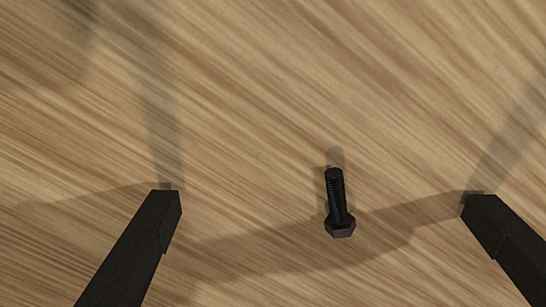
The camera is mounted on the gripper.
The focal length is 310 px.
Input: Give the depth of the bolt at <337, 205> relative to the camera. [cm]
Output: around 10.0 centimeters
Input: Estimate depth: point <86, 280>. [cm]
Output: around 13.6 centimeters
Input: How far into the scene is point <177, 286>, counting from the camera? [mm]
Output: around 135 millimeters
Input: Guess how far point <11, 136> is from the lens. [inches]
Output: around 4.0 inches
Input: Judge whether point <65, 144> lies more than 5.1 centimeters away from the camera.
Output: yes
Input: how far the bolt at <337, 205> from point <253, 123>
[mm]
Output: around 38 millimeters
